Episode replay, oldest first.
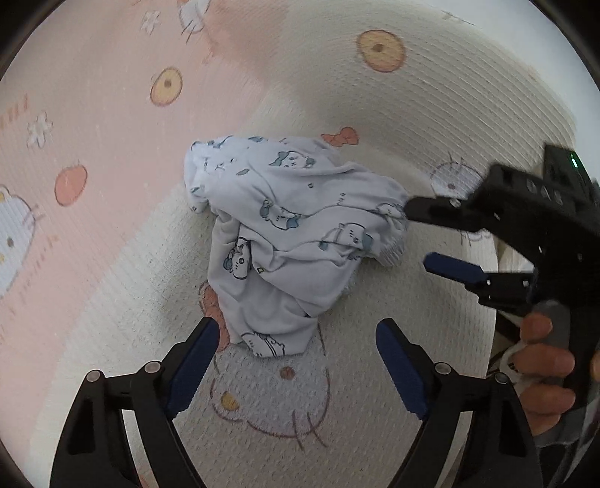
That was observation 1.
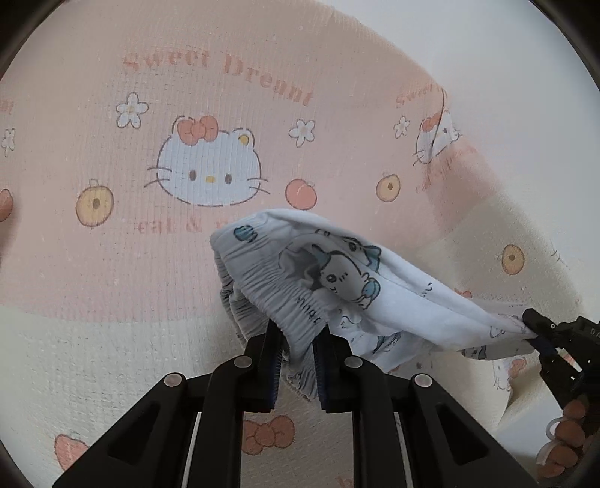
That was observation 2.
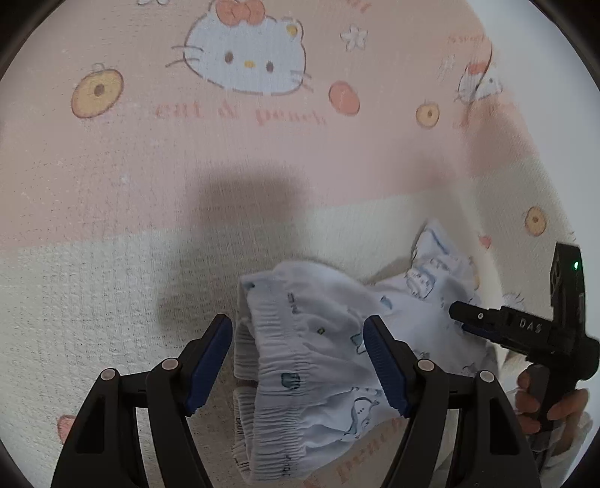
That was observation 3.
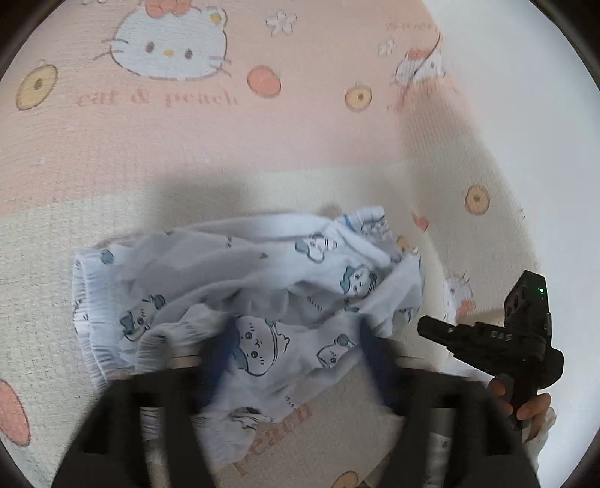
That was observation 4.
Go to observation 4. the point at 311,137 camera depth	36.0 centimeters
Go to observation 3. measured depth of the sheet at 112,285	12.1 centimeters
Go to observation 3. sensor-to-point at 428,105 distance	37.8 centimeters
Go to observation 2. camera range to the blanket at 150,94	24.0 centimeters
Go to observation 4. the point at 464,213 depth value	37.1 centimeters
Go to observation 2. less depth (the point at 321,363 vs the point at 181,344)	the point at 321,363
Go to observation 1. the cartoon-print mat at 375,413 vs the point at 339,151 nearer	the cartoon-print mat at 375,413
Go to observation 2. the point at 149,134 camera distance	26.9 centimeters
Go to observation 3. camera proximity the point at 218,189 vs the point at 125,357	the point at 125,357
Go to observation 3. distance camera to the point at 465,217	39.1 centimeters
